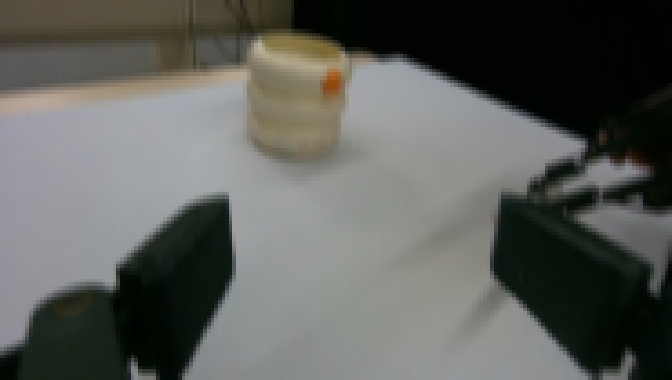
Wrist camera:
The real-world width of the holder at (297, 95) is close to 9.6 centimetres.
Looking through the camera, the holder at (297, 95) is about 31.0 centimetres away.
